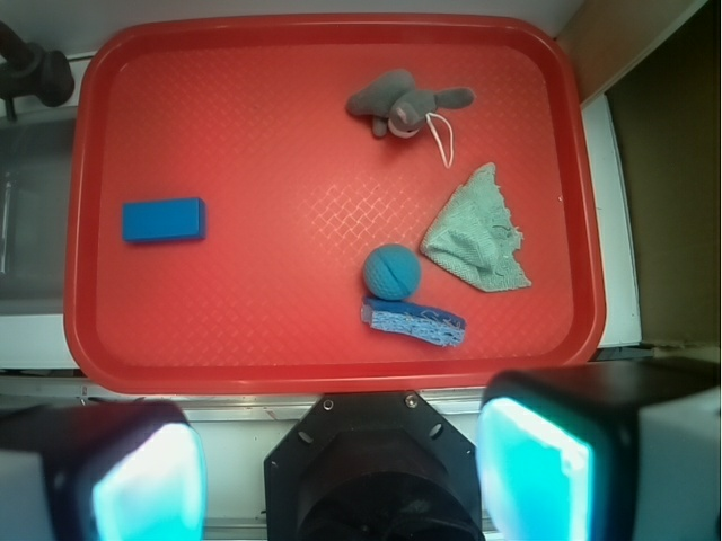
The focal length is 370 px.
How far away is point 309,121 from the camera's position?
29.3 centimetres

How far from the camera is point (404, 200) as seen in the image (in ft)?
0.944

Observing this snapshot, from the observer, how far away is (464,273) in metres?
0.277

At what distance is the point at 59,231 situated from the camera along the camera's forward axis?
289 millimetres

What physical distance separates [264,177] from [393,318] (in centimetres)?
14.7

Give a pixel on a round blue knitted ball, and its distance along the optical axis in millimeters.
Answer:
[392, 272], 250 millimeters

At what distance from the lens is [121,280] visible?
283mm

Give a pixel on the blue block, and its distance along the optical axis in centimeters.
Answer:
(165,220), 27.2 centimeters

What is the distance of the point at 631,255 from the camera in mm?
290

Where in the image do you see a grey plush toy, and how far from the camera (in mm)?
[401, 104], 256 mm

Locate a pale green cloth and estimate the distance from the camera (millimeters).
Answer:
(480, 231), 269 millimeters

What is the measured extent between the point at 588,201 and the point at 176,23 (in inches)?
14.10

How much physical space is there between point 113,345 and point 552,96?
0.405m

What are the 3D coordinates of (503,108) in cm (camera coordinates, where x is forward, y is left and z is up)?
(29.5, -13.1, 13.6)

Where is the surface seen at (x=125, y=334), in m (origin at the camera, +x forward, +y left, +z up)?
(0.280, 0.167, -0.045)

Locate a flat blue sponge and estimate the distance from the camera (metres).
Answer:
(414, 321), 0.254 metres

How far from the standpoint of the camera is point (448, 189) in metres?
0.289

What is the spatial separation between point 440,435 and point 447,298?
0.323 feet

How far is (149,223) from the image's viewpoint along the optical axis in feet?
0.892

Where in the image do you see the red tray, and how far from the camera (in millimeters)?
(283,135), 292 millimeters
